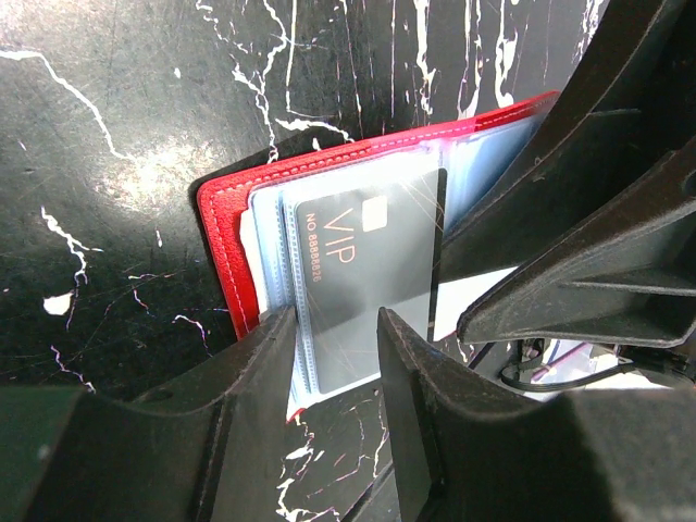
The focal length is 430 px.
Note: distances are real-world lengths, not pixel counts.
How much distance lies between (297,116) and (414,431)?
0.102m

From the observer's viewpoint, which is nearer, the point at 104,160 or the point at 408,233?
the point at 104,160

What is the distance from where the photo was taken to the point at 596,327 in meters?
0.151

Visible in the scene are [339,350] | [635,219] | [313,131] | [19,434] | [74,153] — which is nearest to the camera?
[19,434]

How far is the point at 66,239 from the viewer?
3.88 inches

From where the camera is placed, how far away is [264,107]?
0.127 metres

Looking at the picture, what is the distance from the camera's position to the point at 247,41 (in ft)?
0.384

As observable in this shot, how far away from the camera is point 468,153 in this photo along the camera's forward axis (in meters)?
0.149

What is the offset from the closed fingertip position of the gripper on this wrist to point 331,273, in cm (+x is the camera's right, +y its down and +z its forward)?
(-0.1, -1.5, -0.4)

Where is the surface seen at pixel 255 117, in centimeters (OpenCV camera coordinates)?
(-2.5, -4.3, 12.5)

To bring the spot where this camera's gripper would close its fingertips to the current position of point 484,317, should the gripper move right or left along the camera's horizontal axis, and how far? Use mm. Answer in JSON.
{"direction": "right", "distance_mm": 48}

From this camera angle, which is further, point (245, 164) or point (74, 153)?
point (245, 164)

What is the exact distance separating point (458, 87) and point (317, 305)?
0.126m

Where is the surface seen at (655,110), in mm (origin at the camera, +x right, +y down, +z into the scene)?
(108, -53, 144)

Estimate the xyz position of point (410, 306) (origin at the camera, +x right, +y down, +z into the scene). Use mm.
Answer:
(28, 17, 172)

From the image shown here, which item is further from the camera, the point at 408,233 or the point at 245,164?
the point at 408,233

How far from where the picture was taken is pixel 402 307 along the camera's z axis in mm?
170

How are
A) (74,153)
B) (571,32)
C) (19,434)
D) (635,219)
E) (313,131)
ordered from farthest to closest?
(571,32) > (313,131) > (635,219) > (74,153) > (19,434)

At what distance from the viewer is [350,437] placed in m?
0.218

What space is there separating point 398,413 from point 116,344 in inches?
3.03

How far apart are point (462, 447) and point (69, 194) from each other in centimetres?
9.7

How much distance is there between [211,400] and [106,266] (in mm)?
59

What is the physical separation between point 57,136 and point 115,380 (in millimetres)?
65

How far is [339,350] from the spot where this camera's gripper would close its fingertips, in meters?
0.022

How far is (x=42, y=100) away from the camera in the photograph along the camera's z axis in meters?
0.088

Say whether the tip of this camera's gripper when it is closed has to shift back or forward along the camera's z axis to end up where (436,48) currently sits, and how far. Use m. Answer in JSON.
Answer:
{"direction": "forward", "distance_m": 0.029}

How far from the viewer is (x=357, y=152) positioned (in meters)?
0.140
